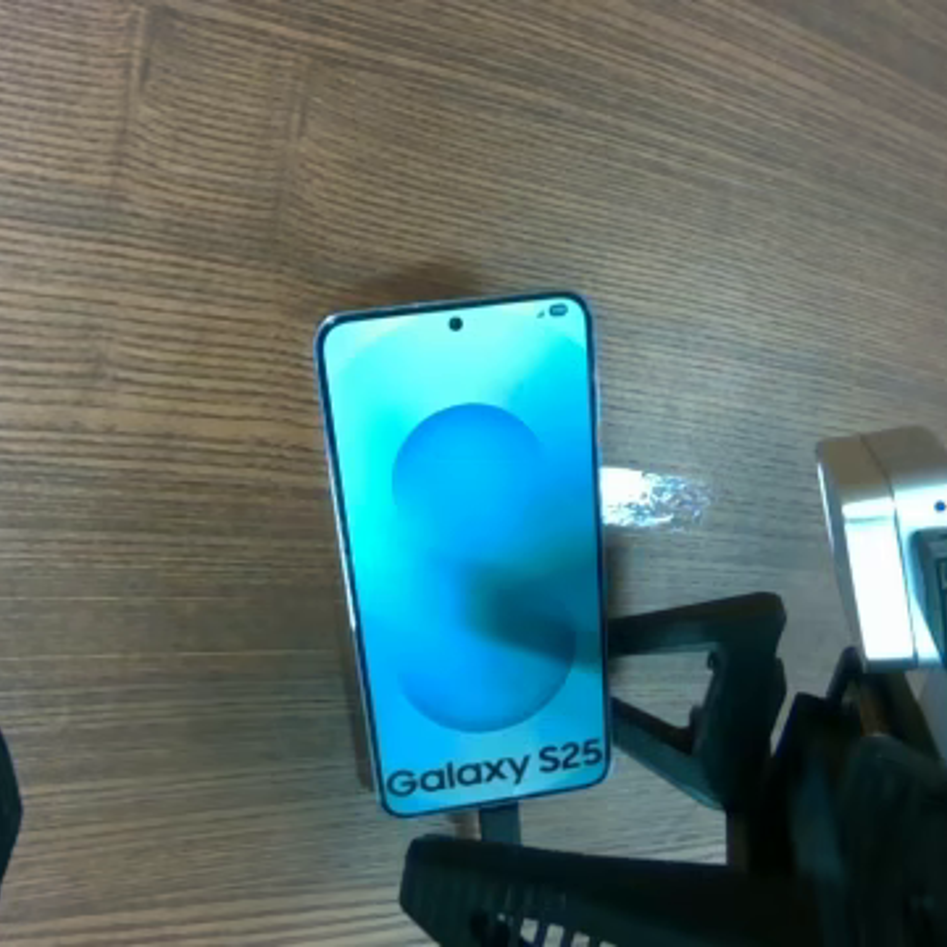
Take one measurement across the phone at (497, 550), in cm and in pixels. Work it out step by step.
Actual span ≈ 6.5 cm
Opposite edges: (346, 568), (599, 539)
Apparent span = sqrt((599 - 346)^2 + (568 - 539)^2) = 255 px
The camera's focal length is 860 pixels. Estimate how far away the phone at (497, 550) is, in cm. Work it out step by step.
Depth = focal length * actual span / apparent span = 860 * 6.5 / 255 = 21.9 cm
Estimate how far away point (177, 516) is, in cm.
20.9
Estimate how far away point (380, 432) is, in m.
0.202
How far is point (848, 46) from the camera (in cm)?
26.7
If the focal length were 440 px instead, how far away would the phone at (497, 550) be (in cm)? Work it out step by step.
Depth = focal length * actual span / apparent span = 440 * 6.5 / 255 = 11.2 cm
